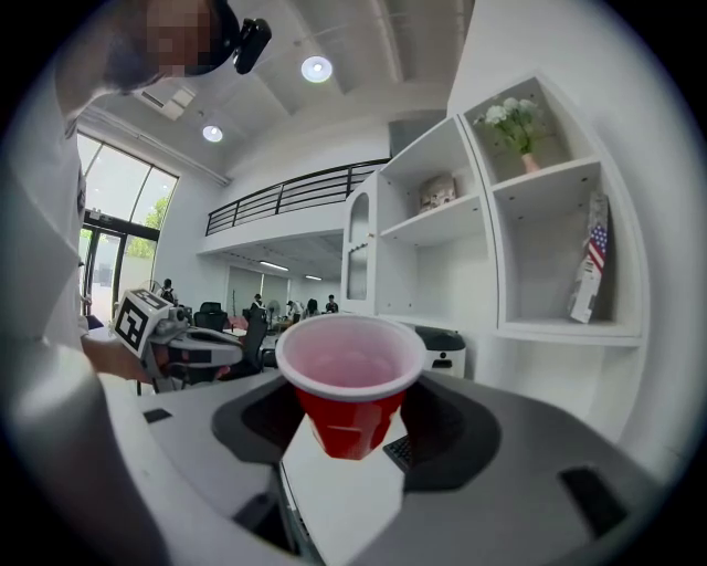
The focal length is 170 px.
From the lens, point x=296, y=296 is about 6.089 m away.
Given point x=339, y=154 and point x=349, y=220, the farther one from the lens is point x=339, y=154.
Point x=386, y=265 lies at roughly 0.660 m from the camera.
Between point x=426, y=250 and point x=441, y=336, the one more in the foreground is point x=426, y=250.
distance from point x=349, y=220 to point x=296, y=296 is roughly 5.714 m
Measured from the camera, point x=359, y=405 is 0.063 m away.
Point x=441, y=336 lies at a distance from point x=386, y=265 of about 1.012 m.
